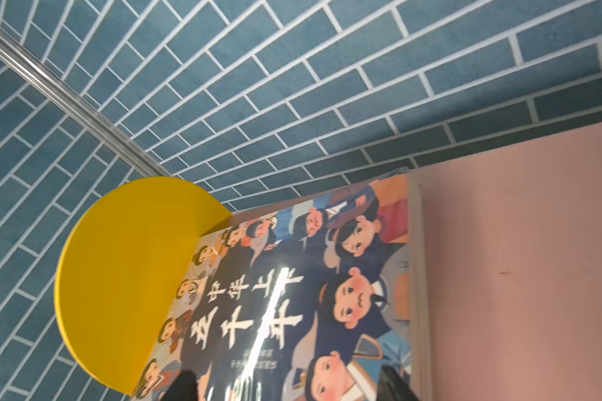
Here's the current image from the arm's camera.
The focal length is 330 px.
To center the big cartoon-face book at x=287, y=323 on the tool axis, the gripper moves 7 millimetres right and 78 millimetres down.
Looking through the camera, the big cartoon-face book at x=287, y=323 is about 214 millimetres away.
